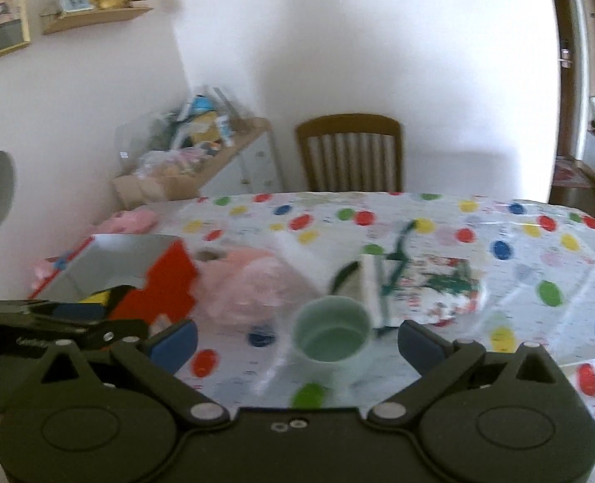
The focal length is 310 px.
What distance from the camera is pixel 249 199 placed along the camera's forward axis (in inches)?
28.73

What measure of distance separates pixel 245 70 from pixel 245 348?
3.801 feet

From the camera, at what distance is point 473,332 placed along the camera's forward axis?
0.32 metres

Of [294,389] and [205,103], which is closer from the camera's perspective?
[294,389]

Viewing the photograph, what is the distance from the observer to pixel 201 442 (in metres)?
0.05

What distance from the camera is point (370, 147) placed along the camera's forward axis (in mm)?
1163

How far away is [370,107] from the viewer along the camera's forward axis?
112.0 centimetres

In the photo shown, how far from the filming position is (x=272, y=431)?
5.4 centimetres

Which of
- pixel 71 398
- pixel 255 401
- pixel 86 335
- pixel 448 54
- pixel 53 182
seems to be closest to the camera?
pixel 71 398

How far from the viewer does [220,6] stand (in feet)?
3.21

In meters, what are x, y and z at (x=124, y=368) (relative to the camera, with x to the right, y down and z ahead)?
(-0.051, 0.037, 0.075)

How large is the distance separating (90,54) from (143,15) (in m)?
0.35

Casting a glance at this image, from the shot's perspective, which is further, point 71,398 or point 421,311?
point 421,311

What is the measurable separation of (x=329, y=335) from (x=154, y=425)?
28.9cm

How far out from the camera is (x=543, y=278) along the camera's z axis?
0.35m

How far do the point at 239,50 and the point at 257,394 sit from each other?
125.4 cm

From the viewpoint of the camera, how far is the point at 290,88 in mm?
1153

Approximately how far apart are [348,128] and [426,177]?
39.5cm

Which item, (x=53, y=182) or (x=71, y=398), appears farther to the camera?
(x=53, y=182)

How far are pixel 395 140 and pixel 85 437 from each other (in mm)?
1161

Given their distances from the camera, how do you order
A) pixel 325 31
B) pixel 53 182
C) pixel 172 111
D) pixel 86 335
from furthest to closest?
pixel 172 111
pixel 325 31
pixel 53 182
pixel 86 335

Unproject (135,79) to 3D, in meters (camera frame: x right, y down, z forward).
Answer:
(-0.608, -0.611, 0.929)

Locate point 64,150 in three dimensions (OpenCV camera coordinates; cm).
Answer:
(-69.1, -27.4, 69.7)
